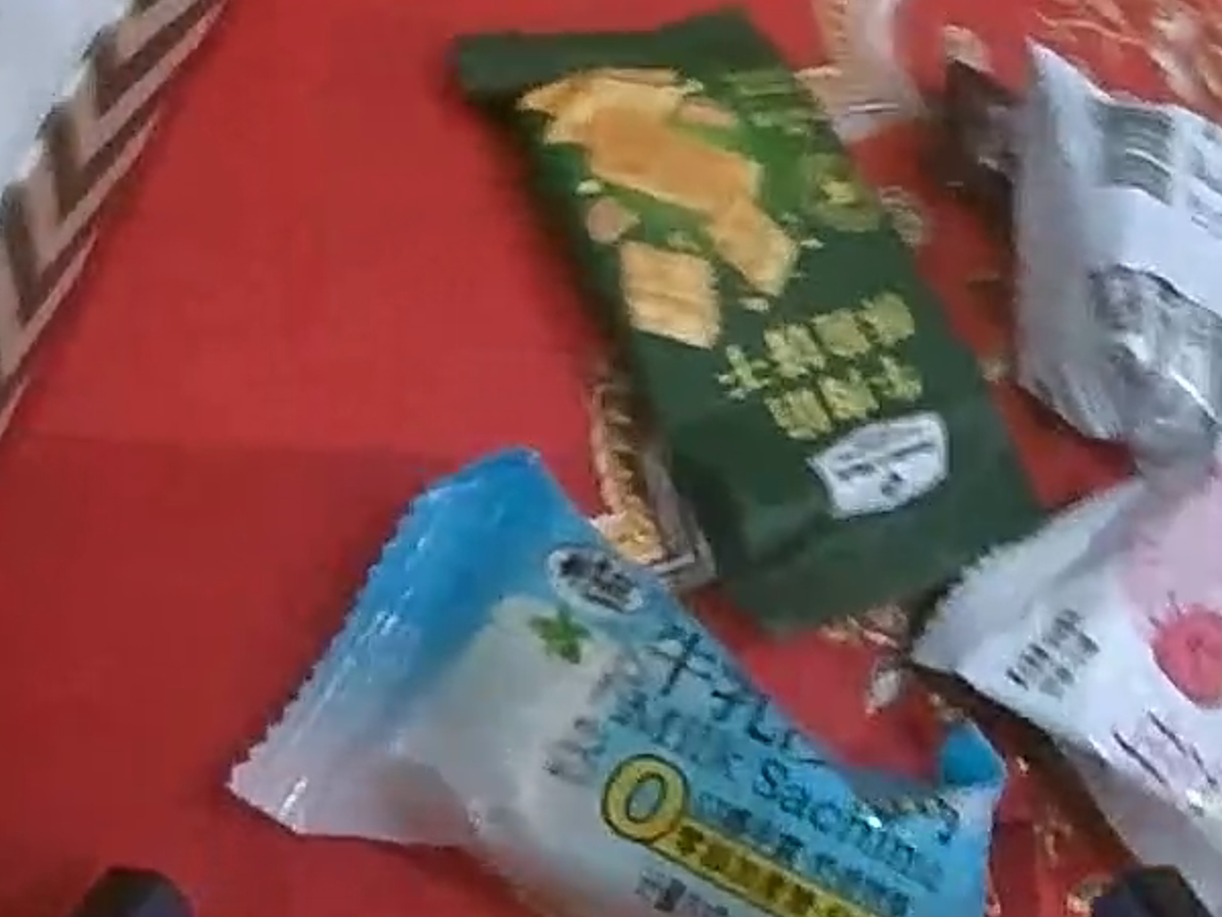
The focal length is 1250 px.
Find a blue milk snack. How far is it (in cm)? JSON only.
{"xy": [512, 695], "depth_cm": 12.5}
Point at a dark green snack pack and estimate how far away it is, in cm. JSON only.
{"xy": [840, 455], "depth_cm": 15.7}
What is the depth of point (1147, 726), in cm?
14.6
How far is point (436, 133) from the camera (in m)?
0.164
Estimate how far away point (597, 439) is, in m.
0.158
